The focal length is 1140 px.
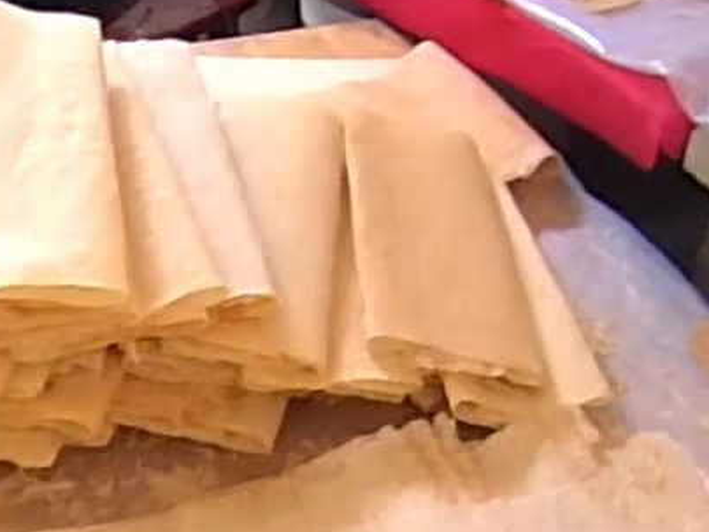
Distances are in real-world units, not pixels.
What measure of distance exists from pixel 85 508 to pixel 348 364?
17.8 cm

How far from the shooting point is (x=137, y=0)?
5.538ft

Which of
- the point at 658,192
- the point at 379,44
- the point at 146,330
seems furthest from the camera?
the point at 379,44

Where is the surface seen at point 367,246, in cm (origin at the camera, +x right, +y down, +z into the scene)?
(0.9, -1.3, 77.9)

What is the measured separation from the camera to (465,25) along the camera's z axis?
1.161 meters

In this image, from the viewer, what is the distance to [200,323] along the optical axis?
671mm

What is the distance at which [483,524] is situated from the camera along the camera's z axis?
0.672 meters

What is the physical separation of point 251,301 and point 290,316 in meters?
0.036

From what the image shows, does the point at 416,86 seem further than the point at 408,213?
Yes

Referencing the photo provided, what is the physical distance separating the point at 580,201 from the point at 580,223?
2.7 centimetres

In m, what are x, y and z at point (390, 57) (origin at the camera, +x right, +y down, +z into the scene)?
(0.041, -0.233, 1.266)

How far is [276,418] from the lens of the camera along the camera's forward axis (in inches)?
28.68

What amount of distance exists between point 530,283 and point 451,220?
74mm

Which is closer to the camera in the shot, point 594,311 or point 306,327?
point 306,327

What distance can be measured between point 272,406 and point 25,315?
0.177 m

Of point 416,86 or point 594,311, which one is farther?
point 416,86

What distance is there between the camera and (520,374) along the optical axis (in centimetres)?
74.8

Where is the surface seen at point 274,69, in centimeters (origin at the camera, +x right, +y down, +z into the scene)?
(-8.5, -21.1, 123.0)

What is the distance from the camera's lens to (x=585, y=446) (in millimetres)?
726

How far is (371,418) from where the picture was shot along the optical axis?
2.478 ft

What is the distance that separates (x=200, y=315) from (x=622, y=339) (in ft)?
1.119

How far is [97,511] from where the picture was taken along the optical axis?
69.3cm

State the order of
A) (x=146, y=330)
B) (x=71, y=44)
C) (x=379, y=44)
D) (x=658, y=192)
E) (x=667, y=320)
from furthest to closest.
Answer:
1. (x=379, y=44)
2. (x=658, y=192)
3. (x=667, y=320)
4. (x=71, y=44)
5. (x=146, y=330)
